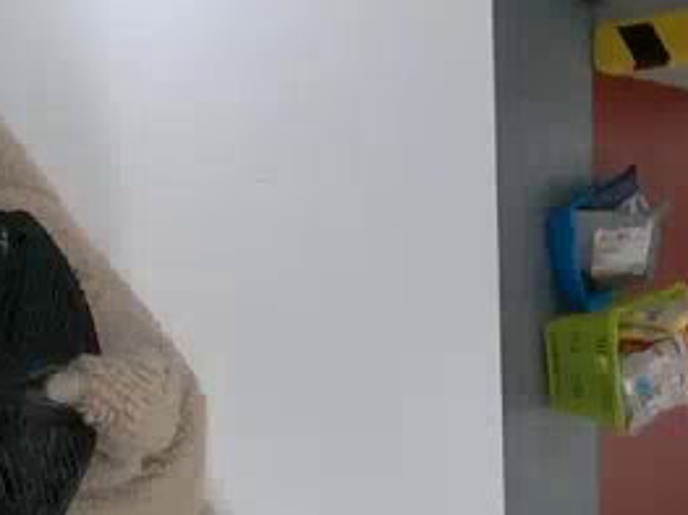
**Depth of the surface at (x=134, y=24) from the viewer?**
44 cm

**Please report the distance between the lens and the surface at (x=466, y=372).**
59 cm

**What is the distance between the camera and the surface at (x=587, y=511)?**
230 cm

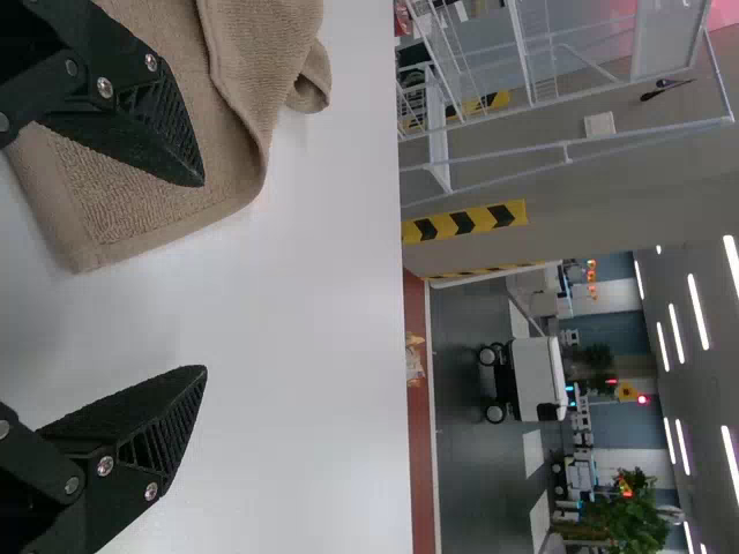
**Depth of the surface at (x=277, y=367) from the viewer?**
30 cm

**Please report the distance between the lens and the surface at (x=605, y=128).**
203 cm

**What is the distance between the camera and the surface at (x=538, y=128)?**
219 cm

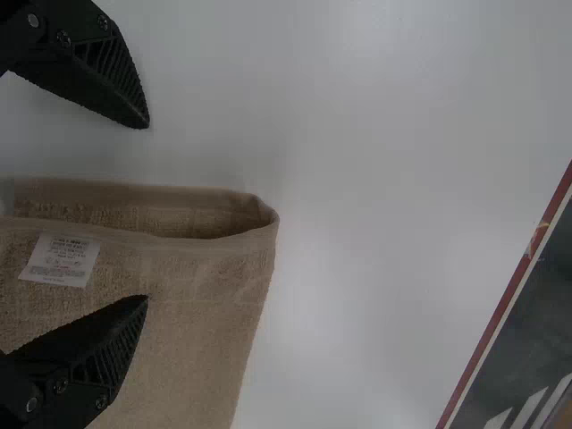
**Depth of the surface at (x=274, y=196) from the viewer?**
25 cm

**Please report the distance between the lens and the surface at (x=413, y=315).**
41 cm

**What is the distance between the camera and the surface at (x=447, y=242)?**
38 cm

